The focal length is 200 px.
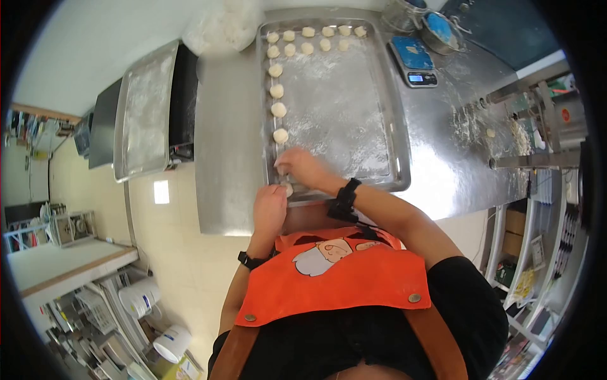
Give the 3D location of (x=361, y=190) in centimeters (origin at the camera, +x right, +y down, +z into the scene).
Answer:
(12.7, 0.7, 37.0)

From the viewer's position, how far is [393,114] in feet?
1.578

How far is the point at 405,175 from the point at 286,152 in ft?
1.059

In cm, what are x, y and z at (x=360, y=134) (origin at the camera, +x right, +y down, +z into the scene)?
(17.6, -14.3, 50.5)

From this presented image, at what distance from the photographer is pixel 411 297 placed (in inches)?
6.32

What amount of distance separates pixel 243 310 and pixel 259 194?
0.260 m

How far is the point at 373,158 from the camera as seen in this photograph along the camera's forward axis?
0.503 meters

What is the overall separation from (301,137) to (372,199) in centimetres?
26.1

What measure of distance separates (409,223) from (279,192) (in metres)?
0.268

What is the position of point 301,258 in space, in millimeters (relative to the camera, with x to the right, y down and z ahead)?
(8, 116, 303)

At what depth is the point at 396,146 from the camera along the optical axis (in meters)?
0.484

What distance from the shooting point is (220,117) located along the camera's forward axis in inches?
31.24

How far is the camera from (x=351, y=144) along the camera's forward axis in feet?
1.669

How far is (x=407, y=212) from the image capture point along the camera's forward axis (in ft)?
1.023

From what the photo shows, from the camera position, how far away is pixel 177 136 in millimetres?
619

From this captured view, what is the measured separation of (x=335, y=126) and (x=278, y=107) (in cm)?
16.5

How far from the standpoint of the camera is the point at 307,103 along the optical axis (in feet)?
1.675
